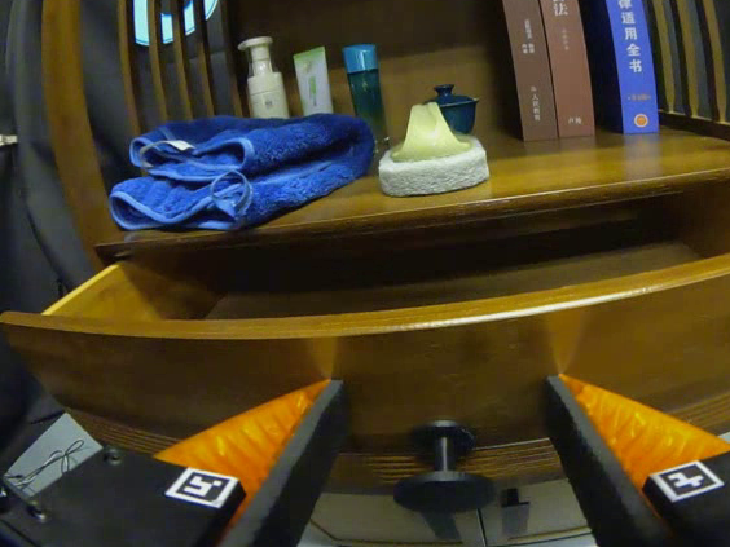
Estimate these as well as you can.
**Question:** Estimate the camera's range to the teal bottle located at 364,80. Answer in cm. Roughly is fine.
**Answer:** Approx. 44 centimeters.

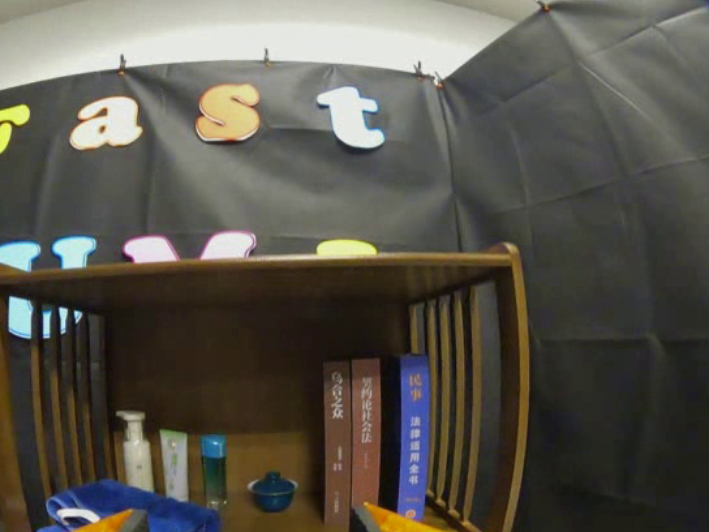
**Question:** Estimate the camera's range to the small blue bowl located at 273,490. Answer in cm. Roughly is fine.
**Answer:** Approx. 53 centimeters.

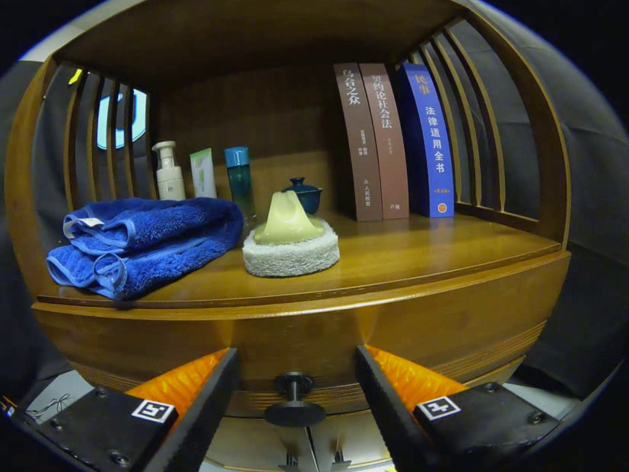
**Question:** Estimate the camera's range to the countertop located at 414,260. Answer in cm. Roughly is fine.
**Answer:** Approx. 17 centimeters.

